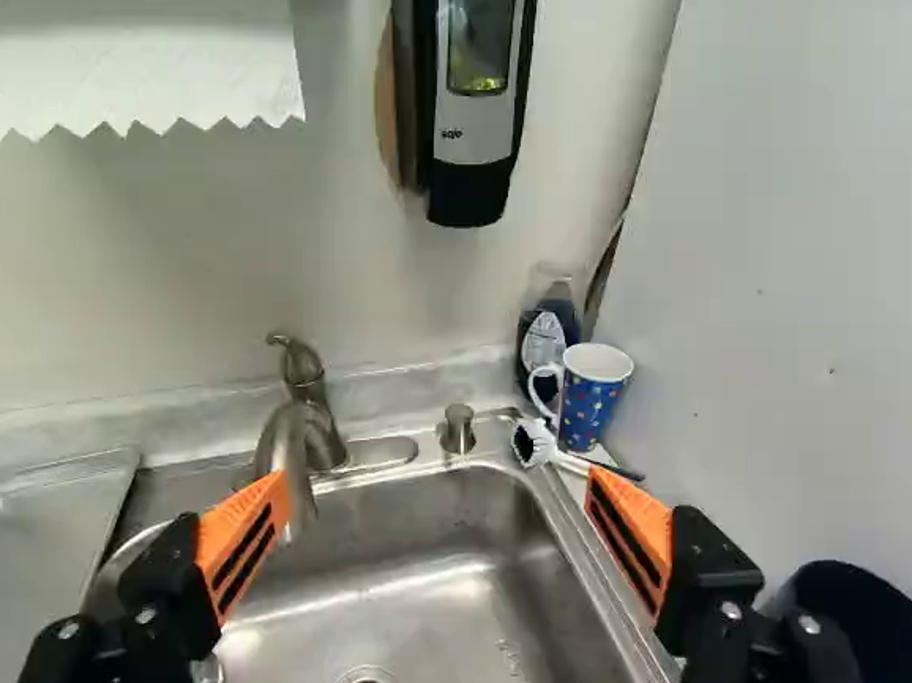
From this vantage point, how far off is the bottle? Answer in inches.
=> 20.6 inches
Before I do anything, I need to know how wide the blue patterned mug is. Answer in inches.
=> 5.3 inches
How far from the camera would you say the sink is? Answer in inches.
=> 22.1 inches
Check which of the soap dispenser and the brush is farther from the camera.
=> the brush
